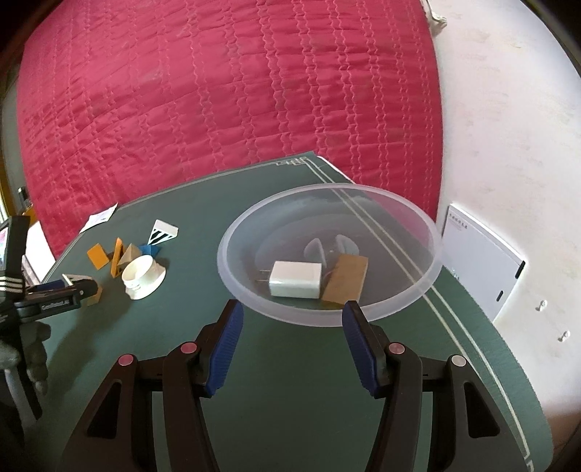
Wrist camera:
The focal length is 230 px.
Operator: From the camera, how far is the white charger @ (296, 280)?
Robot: Looks like 18.6 centimeters.
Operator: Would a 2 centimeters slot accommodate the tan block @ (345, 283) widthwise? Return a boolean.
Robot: False
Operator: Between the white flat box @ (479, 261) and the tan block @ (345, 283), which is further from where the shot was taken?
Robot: The white flat box, it's more distant.
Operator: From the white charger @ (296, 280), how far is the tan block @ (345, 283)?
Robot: Roughly 4.1 centimeters.
